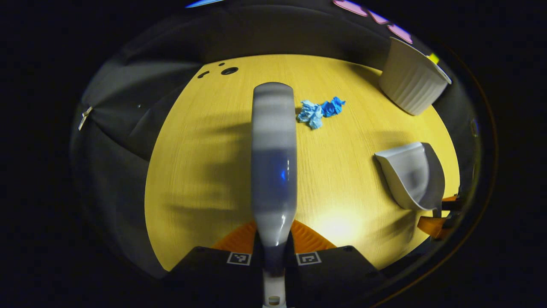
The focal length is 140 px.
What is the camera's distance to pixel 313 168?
191 millimetres

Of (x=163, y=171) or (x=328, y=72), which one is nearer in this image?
(x=163, y=171)

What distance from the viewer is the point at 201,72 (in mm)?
334

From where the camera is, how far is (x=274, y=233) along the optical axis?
0.089 meters

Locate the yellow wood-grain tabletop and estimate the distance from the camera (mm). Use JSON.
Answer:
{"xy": [201, 171], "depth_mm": 196}

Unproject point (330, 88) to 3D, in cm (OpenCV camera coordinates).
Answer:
(13.1, -17.6, 25.7)

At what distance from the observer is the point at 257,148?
0.102 m

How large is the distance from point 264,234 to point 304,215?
0.094 meters

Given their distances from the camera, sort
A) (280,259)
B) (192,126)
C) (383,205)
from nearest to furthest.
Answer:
(280,259) < (383,205) < (192,126)

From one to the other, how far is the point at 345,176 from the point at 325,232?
0.099 metres

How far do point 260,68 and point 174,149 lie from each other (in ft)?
1.032

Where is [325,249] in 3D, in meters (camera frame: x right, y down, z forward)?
(0.038, 0.076, 0.072)

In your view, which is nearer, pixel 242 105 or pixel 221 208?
pixel 221 208

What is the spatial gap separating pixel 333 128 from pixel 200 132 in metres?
0.241

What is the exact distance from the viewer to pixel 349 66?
328 mm

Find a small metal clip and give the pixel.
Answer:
(84,117)

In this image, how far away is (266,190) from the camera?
0.094 m

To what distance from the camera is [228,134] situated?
0.220 metres

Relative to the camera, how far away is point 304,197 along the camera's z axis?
0.176 m
